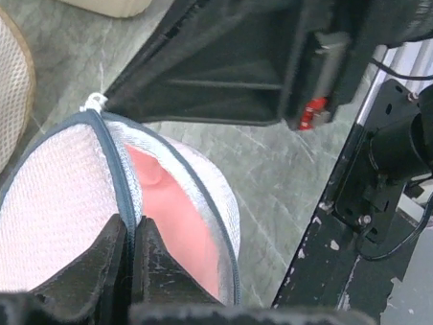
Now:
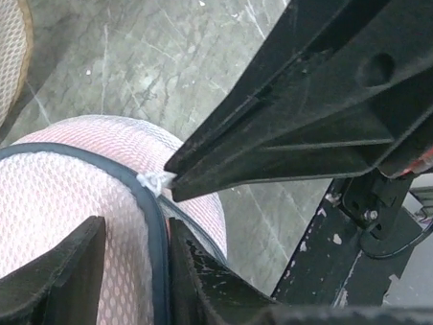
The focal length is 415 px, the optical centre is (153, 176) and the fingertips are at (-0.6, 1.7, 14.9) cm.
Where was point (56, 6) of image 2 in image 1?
[56, 50]
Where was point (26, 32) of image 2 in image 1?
[29, 72]
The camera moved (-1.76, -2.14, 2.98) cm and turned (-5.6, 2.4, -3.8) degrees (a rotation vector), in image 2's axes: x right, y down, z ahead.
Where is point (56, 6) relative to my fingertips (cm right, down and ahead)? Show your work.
Match in image 1: (56, 50)
Lens distortion: small
Without the rotation = (56, 50) rotated by (5.6, -2.4, 3.8) degrees = (44, -5)
Parallax in x = 44 − 56 = -12 px
Pixels from centre = 44 − 153 = -109 px
Depth = (focal length × move right − pixels from centre × move ahead) ÷ parallax = (415 × (-1.76) − (-109) × 2.98) ÷ (-12) = (-730.4 − (-324.82)) ÷ (-12) = -405.58 ÷ (-12) = 33.8 cm
Right of the camera = (x − centre x) × depth ÷ focal length = (56 − 153) × 33.8 ÷ 415 = -7.9 cm
Down from the camera = (y − centre y) × depth ÷ focal length = (6 − 176) × 33.8 ÷ 415 = -13.8 cm
From the fingertips = (right, down, depth) − fingertips = (-7.9, -13.8, 33.8) − (-0.6, 1.7, 14.9) = (-7.3, -15.5, 18.9) cm
Is that point where the fingertips would close? no
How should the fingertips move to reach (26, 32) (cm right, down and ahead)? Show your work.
Match in image 1: (29, 72)
Lens distortion: small
Without the rotation = (29, 72) rotated by (5.6, -2.4, 3.8) degrees = (14, 17)
Parallax in y = 17 − 32 = -15 px
Pixels from centre = 17 − 176 = -159 px
Depth = (focal length × move down − pixels from centre × move ahead) ÷ parallax = (415 × (-2.14) − (-159) × 2.98) ÷ (-15) = (-888.1 − (-473.82)) ÷ (-15) = -414.28 ÷ (-15) = 27.6 cm
Right of the camera = (x − centre x) × depth ÷ focal length = (26 − 153) × 27.6 ÷ 415 = -8.4 cm
Down from the camera = (y − centre y) × depth ÷ focal length = (32 − 176) × 27.6 ÷ 415 = -9.6 cm
From the fingertips = (right, down, depth) − fingertips = (-8.4, -9.6, 27.6) − (-0.6, 1.7, 14.9) = (-7.8, -11.3, 12.7) cm
Is that point where the fingertips would close? no
